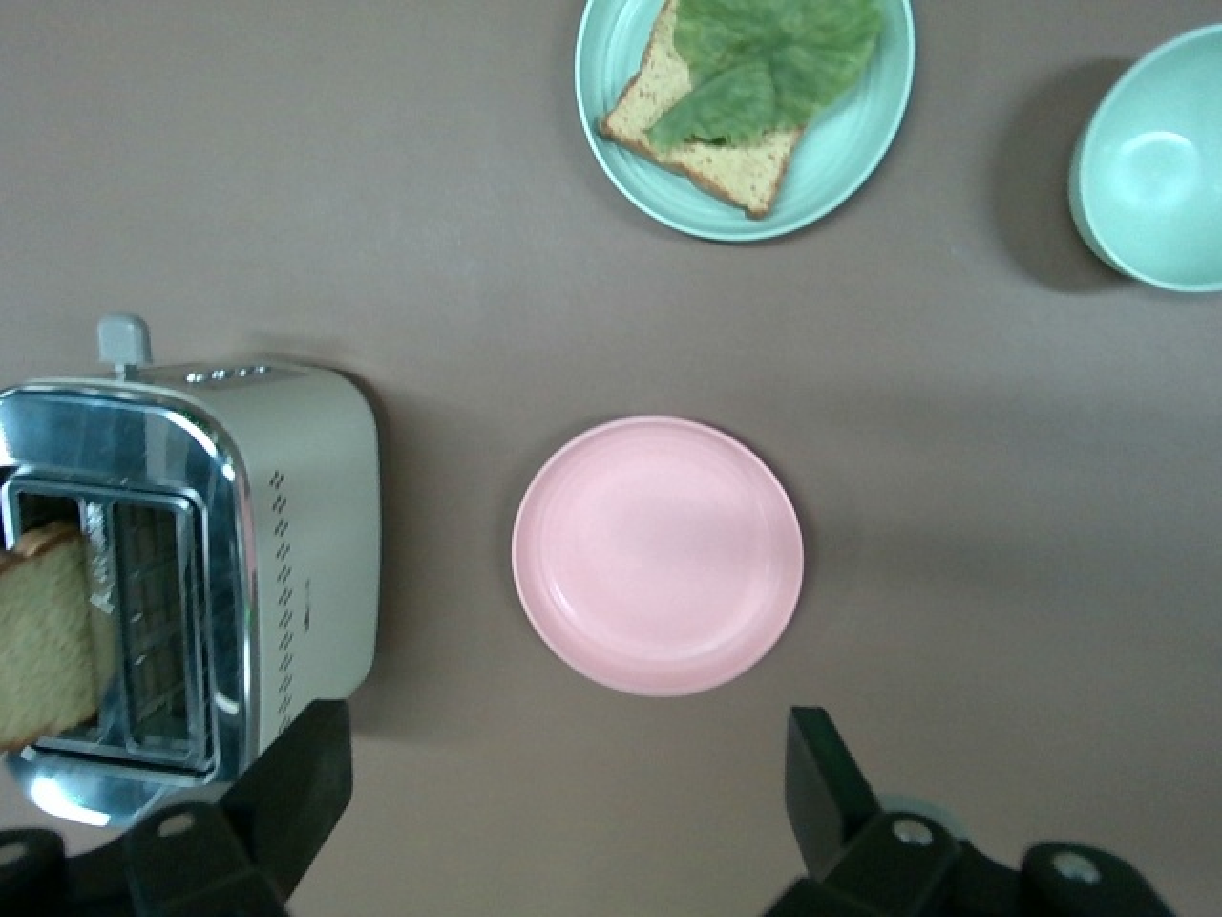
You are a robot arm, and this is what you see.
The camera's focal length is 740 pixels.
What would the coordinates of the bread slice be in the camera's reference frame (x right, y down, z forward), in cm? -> (-29.2, 8.9, 37.4)
